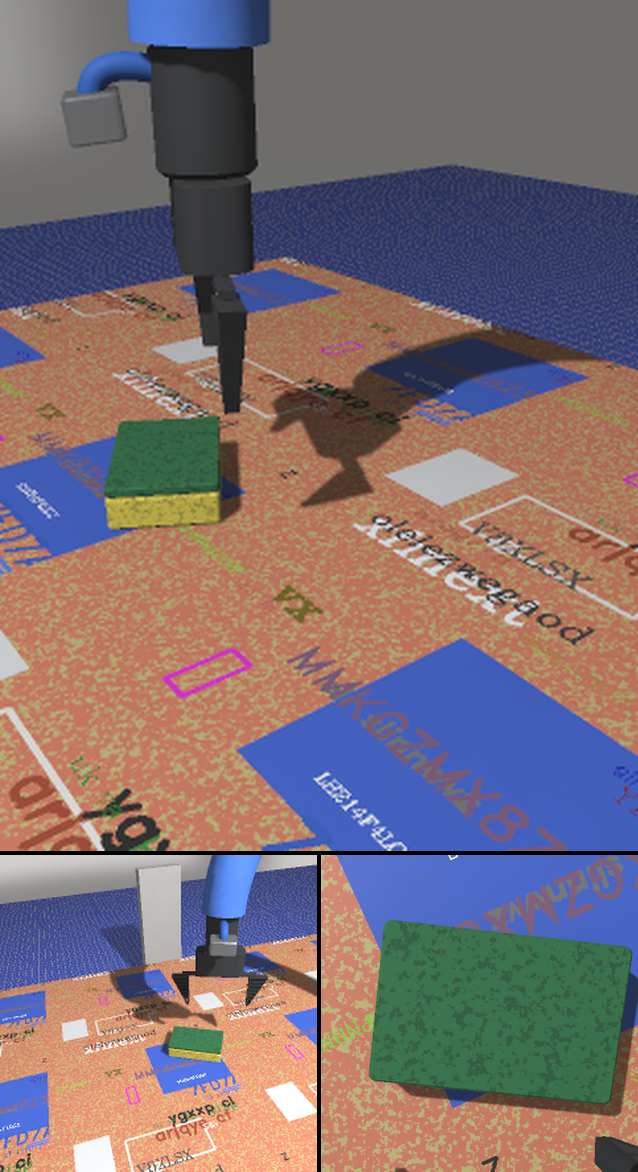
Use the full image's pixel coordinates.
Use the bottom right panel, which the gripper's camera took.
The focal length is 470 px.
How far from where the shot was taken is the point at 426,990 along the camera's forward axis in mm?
188

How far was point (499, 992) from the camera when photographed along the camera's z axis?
0.192m

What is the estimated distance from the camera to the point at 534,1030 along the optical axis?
0.642ft

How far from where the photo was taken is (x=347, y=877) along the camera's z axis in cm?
20.4

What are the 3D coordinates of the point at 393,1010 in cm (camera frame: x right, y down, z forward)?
(-3.5, -0.1, 18.6)

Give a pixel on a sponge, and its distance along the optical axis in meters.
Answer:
(498, 1012), 0.193 meters

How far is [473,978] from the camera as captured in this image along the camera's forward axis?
19.0cm

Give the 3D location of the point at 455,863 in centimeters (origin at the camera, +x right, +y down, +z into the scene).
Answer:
(-1.1, -6.7, 21.1)

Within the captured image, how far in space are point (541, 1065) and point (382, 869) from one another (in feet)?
0.360

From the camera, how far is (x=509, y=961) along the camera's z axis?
0.628 feet

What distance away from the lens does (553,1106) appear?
0.751 ft

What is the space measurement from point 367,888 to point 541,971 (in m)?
0.085

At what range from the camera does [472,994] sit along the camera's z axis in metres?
0.191
